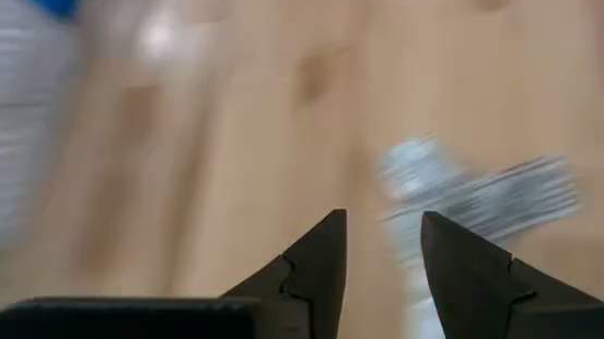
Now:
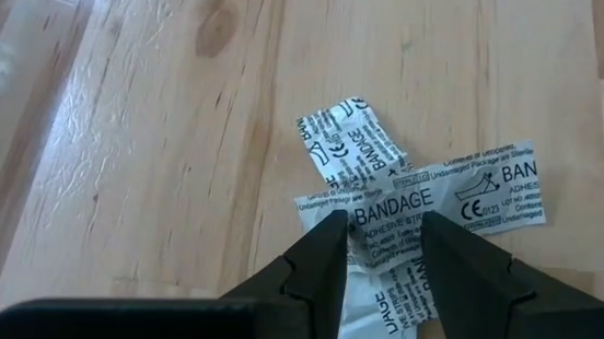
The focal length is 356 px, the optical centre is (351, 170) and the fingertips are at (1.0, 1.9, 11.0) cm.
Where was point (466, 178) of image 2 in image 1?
[508, 185]
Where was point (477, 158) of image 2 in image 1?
[519, 166]
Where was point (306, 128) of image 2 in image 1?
[387, 159]
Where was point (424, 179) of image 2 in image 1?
[474, 190]
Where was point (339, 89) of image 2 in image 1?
[412, 124]
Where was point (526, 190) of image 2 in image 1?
[556, 190]
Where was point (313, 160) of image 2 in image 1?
[393, 183]
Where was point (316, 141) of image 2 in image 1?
[395, 169]
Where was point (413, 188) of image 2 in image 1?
[466, 197]
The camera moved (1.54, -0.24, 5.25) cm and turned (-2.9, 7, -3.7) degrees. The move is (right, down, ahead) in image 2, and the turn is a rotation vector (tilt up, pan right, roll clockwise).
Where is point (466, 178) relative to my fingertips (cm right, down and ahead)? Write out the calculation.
Same point in image 1: (508, 185)
Lens distortion: small
Corrected for the turn = (508, 185) rotated by (2.9, -7, 3.7) degrees = (458, 175)
Disparity in x = 458 − 466 = -8 px, too small to triangulate
Estimated depth ≈ 11.1 cm
Right of the camera = (x − centre x) × depth ÷ focal length = (466 − 351) × 11.1 ÷ 356 = 3.6 cm
Down from the camera = (y − centre y) × depth ÷ focal length = (178 − 170) × 11.1 ÷ 356 = 0.2 cm
Offset = (right, down, depth) − fingertips = (3.6, 0.2, 11.1) − (1.0, 1.9, 11.0) = (2.6, -1.7, 0.1) cm
Between the fingers? maybe
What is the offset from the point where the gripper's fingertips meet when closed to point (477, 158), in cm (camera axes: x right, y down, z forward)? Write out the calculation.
Same point in image 1: (519, 166)
Lens distortion: small
Corrected for the turn = (519, 166) rotated by (2.9, -7, 3.7) degrees = (469, 158)
Disparity in x = 469 − 477 = -8 px, too small to triangulate
Estimated depth ≈ 11.1 cm
Right of the camera = (x − centre x) × depth ÷ focal length = (477 − 351) × 11.1 ÷ 356 = 3.9 cm
Down from the camera = (y − centre y) × depth ÷ focal length = (158 − 170) × 11.1 ÷ 356 = -0.4 cm
Offset = (right, down, depth) − fingertips = (3.9, -0.4, 11.1) − (1.0, 1.9, 11.0) = (2.9, -2.3, 0.1) cm
Between the fingers? no
